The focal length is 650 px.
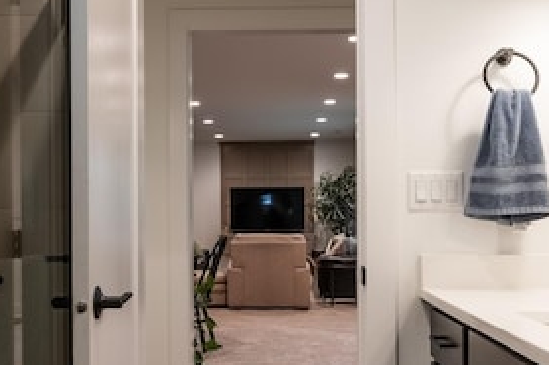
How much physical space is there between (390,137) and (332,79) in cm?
471

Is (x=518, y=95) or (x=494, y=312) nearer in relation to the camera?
(x=494, y=312)

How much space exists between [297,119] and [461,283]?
7.34m

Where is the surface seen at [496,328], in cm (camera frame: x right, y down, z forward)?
(46, 30, 134)

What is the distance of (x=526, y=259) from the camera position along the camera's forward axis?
202 cm

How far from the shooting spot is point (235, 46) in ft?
17.4

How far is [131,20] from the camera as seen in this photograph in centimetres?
188

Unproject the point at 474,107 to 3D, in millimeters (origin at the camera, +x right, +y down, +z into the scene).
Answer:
(622, -230, 2050)

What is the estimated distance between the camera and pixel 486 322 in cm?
141

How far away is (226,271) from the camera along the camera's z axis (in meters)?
8.55

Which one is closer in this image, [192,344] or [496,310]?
[496,310]

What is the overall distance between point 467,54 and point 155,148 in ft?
5.44

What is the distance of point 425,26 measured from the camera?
2.05 m

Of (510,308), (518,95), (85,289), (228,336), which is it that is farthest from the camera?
(228,336)

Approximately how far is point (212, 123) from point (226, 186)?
2146 millimetres

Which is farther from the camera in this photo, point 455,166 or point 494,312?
point 455,166

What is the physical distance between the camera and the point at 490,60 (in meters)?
2.05

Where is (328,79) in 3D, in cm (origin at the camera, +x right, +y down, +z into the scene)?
(54, -103, 664)

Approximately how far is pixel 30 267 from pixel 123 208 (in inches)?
15.5

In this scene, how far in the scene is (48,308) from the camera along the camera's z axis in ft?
6.25

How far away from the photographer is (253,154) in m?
11.6

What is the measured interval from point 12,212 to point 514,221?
1488mm

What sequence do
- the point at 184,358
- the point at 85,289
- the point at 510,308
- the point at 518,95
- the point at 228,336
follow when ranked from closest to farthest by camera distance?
the point at 85,289 < the point at 510,308 < the point at 518,95 < the point at 184,358 < the point at 228,336
